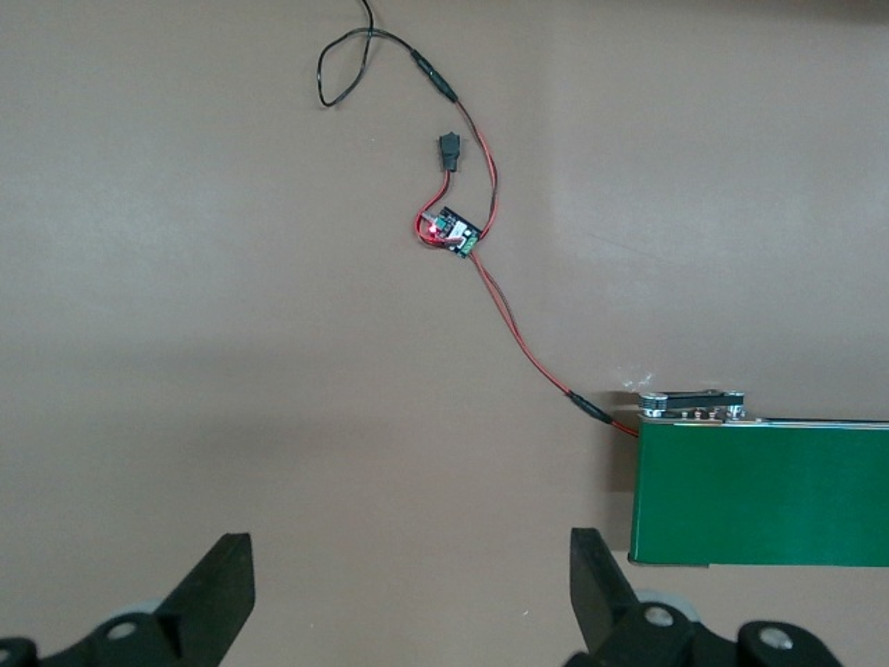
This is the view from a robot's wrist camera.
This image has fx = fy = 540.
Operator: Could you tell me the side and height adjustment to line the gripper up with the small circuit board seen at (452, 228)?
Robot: Move the gripper 1.3 cm to the right and 14.4 cm up.
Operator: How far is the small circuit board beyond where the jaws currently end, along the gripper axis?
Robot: I'd say 42.2 cm.
